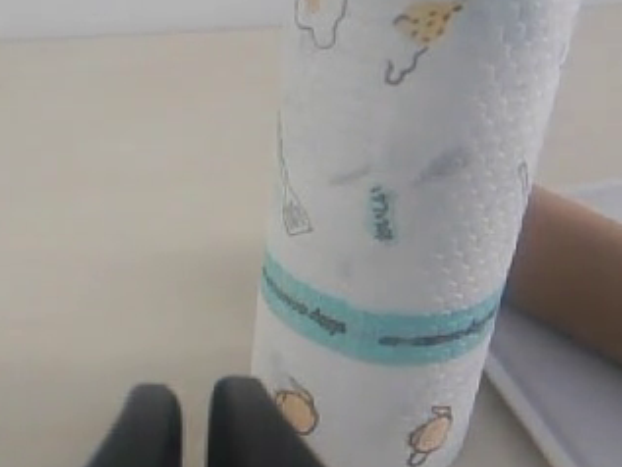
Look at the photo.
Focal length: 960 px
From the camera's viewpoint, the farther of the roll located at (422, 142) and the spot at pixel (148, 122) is the spot at pixel (148, 122).
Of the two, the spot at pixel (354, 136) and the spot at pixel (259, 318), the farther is the spot at pixel (259, 318).
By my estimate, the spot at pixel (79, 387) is 37.3 centimeters from the camera.
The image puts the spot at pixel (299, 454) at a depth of 9.7 centimeters.
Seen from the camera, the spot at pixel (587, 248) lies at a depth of 40.0 centimeters.
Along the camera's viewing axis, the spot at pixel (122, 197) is 49.1 centimeters out.
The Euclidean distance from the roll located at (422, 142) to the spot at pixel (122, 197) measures 25.5 centimeters.
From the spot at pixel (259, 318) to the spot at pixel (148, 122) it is 25.8 centimeters.
